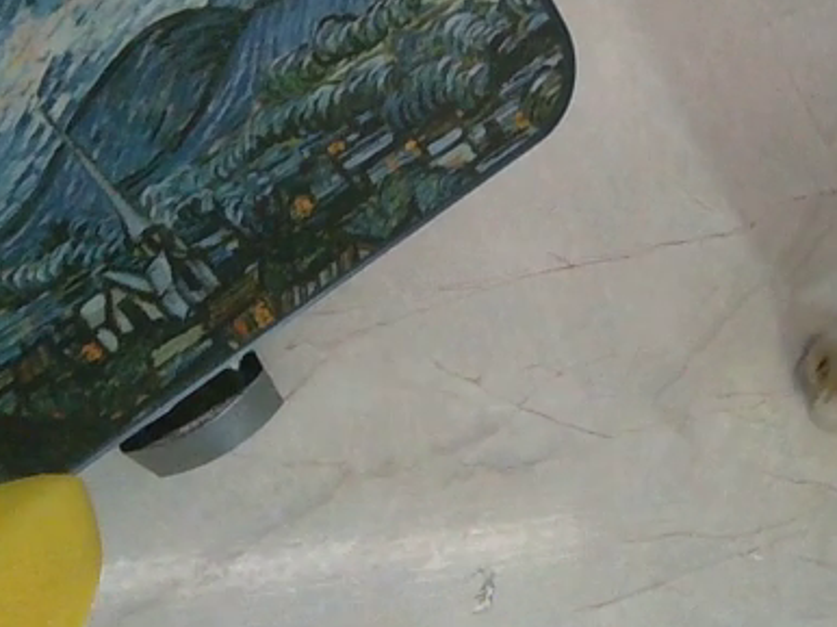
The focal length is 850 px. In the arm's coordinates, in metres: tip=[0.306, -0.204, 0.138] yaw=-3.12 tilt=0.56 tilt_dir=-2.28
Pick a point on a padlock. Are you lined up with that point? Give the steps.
Padlock: at (200, 428)
Where the gripper would land: (277, 327)
Offset right in the image ≈ -0.020 m
Offset up in the image ≈ -0.015 m
Image right, in the arm's axes = (cos(yaw), sin(yaw)) = (cos(-3.12), sin(-3.12)) = (-1.000, -0.022)
Image up, in the arm's axes = (-sin(yaw), cos(yaw)) = (0.022, -1.000)
Move = offset right × image right + offset up × image up = -0.020 × (-1.000, -0.022) + (-0.015) × (0.022, -1.000) = (0.020, 0.015) m
Goal = tip + move = (0.306, -0.204) + (0.020, 0.015) = (0.326, -0.189) m
Distance to move = √(0.020² + 0.015²) = 0.025 m
Lined up (within 0.02 m)? 0.025 ≥ 0.02, so no
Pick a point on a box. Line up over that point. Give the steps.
Box: at (113, 1)
Where the gripper would land: (277, 327)
Offset right in the image ≈ -0.035 m
Offset up in the image ≈ 0.062 m
Image right, in the arm's axes = (cos(yaw), sin(yaw)) = (cos(-3.12), sin(-3.12)) = (-1.000, -0.022)
Image up, in the arm's axes = (-sin(yaw), cos(yaw)) = (0.022, -1.000)
Move = offset right × image right + offset up × image up = -0.035 × (-1.000, -0.022) + 0.062 × (0.022, -1.000) = (0.036, -0.061) m
Goal = tip + move = (0.306, -0.204) + (0.036, -0.061) = (0.342, -0.265) m
Distance to move = √(0.036² + (-0.061)²) = 0.071 m
Already lined up (within 0.02 m)? 0.071 ≥ 0.02, so no
